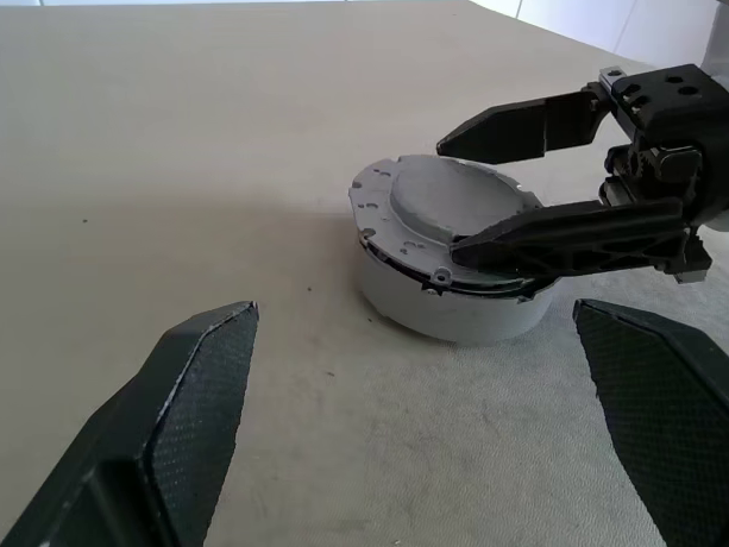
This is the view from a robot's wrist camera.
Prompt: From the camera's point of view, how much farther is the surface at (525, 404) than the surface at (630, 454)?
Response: 10.6 centimetres

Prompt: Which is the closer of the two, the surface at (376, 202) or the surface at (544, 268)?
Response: the surface at (544, 268)

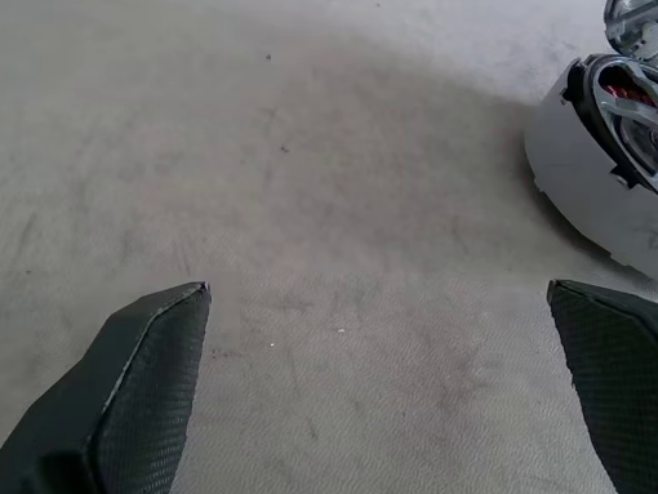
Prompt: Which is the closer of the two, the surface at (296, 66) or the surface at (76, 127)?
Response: the surface at (76, 127)

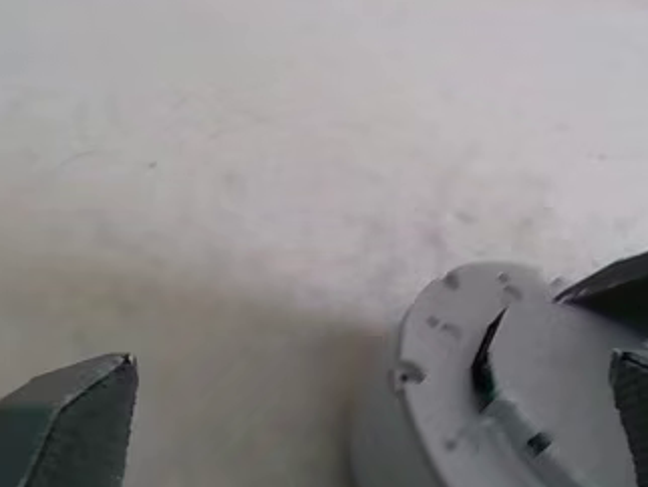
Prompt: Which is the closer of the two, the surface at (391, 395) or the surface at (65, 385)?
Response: the surface at (65, 385)

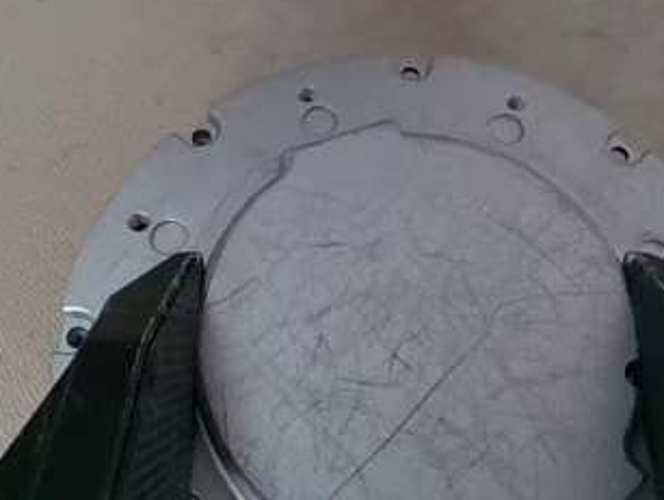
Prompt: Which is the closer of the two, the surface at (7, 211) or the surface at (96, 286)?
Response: the surface at (96, 286)

